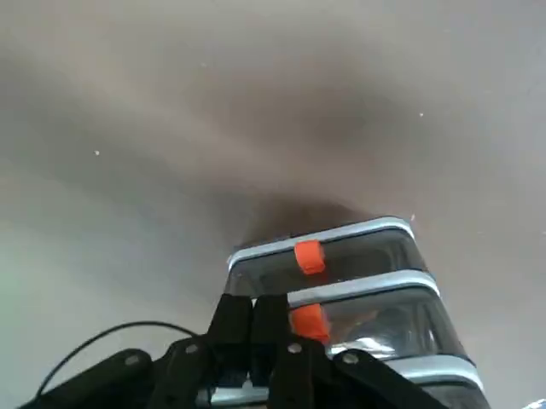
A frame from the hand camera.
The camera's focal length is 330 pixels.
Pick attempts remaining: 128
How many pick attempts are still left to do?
128 pick attempts
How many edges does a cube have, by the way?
12 edges
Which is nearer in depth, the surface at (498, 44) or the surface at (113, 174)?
the surface at (498, 44)
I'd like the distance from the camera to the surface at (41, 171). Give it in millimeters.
~211 mm
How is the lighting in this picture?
Dim and uneven, with soft shadows
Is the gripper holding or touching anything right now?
The dark gripper is right up against the stacked clear containers, but it's hard to tell whether it is actually gripping them.
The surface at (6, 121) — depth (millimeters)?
~193 mm
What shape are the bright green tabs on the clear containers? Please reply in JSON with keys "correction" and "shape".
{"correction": "the tabs are orange, not green", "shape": "roughly rectangular"}
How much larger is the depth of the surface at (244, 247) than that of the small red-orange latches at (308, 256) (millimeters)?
~40 mm
